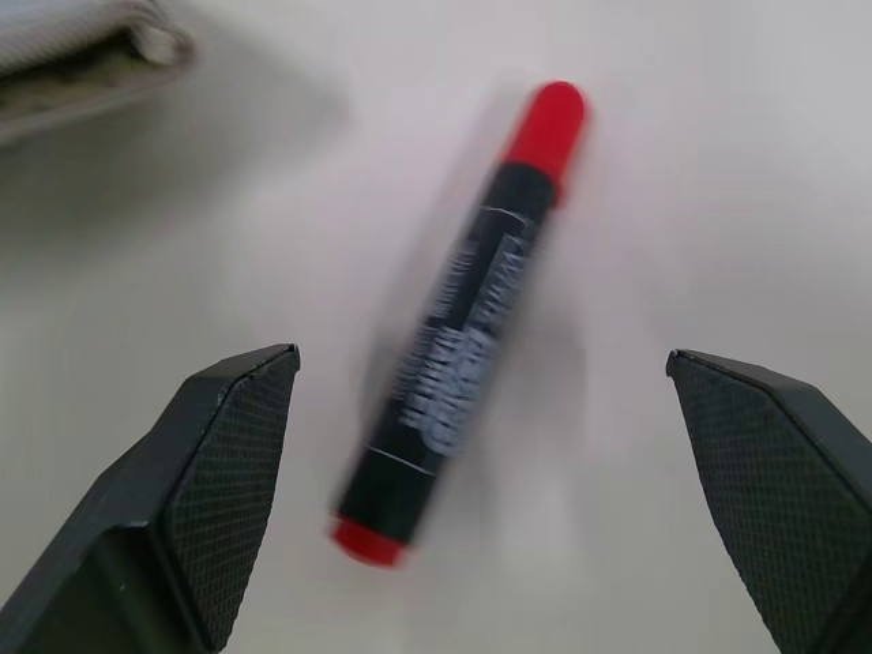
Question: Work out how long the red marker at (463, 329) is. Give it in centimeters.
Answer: roughly 11.9 centimeters

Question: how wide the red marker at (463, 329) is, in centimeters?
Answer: roughly 1.7 centimeters

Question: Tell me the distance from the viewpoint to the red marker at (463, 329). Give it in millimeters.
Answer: roughly 114 millimeters

